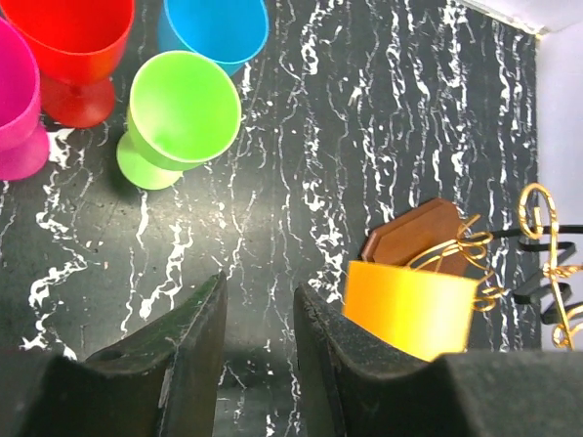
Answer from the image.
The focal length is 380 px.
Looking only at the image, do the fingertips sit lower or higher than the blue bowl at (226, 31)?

Lower

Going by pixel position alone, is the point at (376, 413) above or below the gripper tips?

Below

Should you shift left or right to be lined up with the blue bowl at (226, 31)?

Left

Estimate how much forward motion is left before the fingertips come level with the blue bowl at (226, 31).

0.286 m

